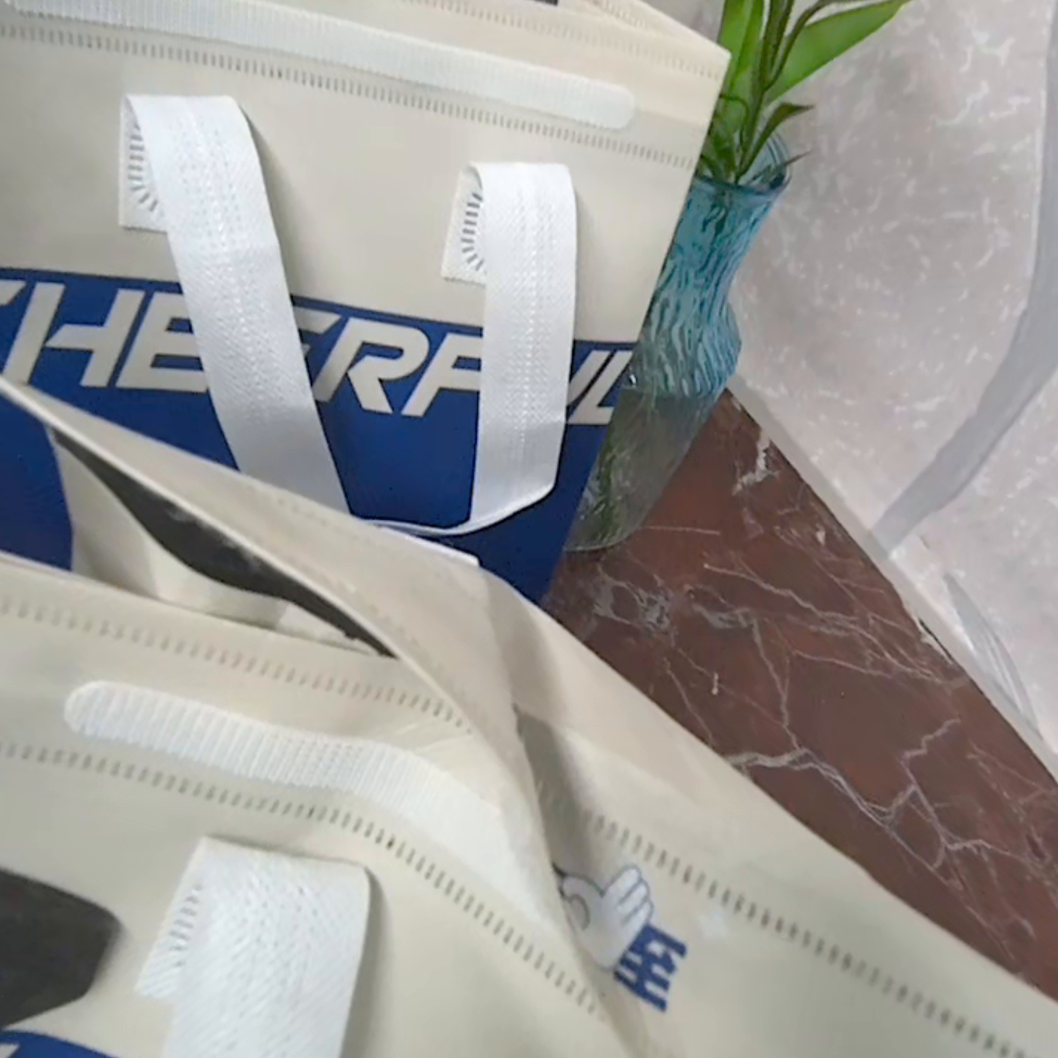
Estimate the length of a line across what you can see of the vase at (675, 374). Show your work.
Actual size ≈ 18.1 cm
Opposite edges: (614, 544), (747, 180)
Size in pixels = sqrt((747 - 614)^2 + (544 - 180)^2) = 388 px
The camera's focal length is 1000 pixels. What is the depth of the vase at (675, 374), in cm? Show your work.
Distance = focal length * actual size / size in pixels = 1000 * 18.1 / 388 = 46.6 cm
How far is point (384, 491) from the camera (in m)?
0.32
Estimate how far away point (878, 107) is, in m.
0.57
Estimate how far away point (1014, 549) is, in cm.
57.9
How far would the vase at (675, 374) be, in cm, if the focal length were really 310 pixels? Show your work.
Distance = focal length * actual size / size in pixels = 310 * 18.1 / 388 = 14.5 cm
